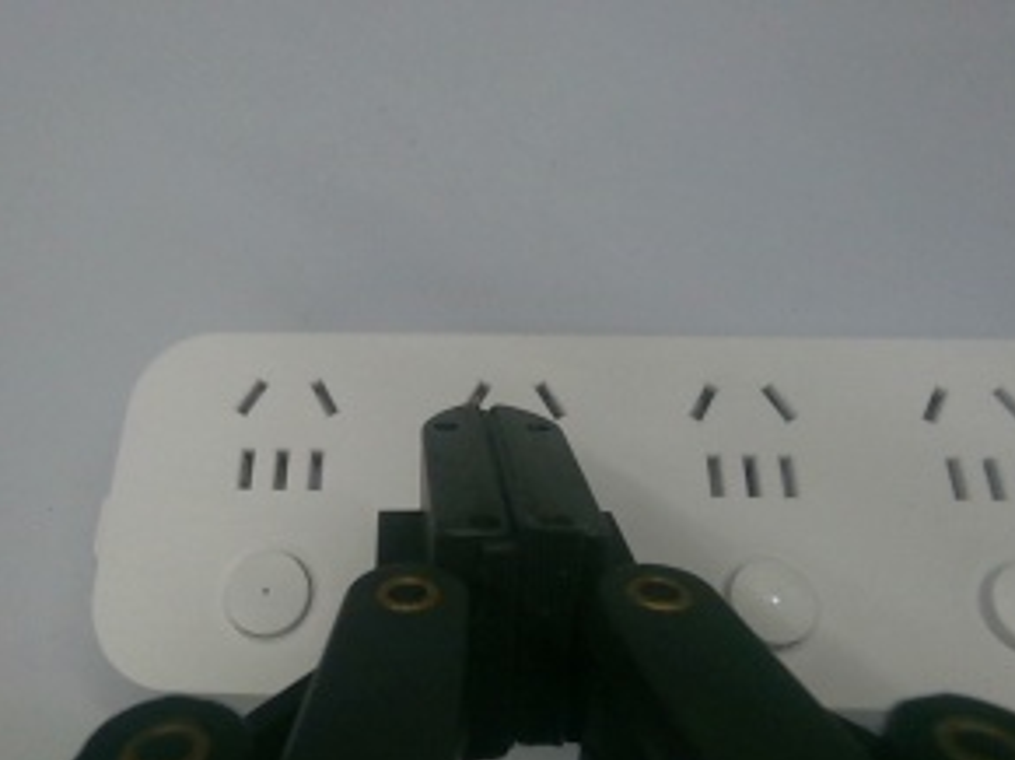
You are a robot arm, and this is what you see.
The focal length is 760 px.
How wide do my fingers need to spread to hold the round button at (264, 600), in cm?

1.4

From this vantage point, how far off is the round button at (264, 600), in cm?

12.8

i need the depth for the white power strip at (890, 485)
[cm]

13.3

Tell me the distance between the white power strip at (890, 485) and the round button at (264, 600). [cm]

11.1

